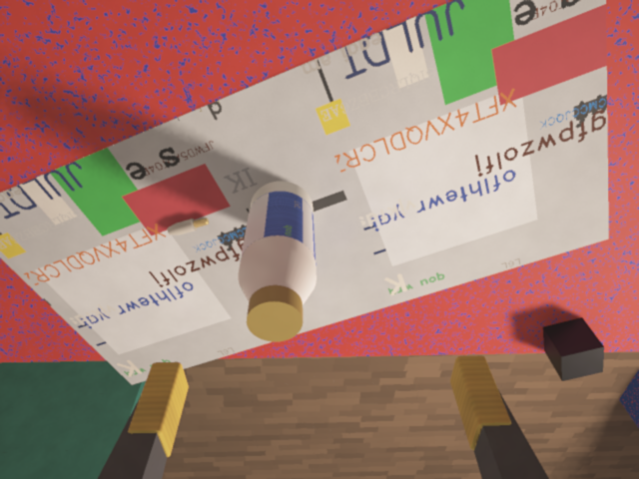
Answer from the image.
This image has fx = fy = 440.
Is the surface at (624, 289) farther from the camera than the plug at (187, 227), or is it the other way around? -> Looks like the surface at (624, 289).
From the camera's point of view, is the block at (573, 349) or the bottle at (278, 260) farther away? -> The block, it's more distant.
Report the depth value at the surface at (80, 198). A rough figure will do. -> I'd say 32 cm.
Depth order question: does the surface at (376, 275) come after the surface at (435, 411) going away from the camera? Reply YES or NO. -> NO
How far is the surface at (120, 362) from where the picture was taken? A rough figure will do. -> Around 42 cm.
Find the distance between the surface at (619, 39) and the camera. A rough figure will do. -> Maybe 27 cm.
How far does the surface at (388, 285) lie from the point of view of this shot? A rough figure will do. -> 38 cm from the camera.
